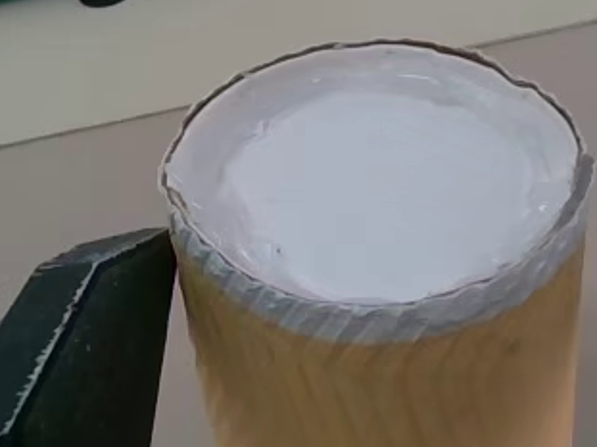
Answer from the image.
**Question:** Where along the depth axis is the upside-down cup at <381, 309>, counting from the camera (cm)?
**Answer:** It's 7.8 centimeters away.

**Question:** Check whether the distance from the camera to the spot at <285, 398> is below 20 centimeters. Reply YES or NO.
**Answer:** YES

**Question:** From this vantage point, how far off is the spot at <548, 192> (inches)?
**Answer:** That's 3.4 inches.

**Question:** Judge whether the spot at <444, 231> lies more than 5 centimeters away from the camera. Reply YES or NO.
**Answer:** YES

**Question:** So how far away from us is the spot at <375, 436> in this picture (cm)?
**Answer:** That's 8.8 centimeters.

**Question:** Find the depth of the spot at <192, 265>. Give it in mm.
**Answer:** I'd say 93 millimeters.

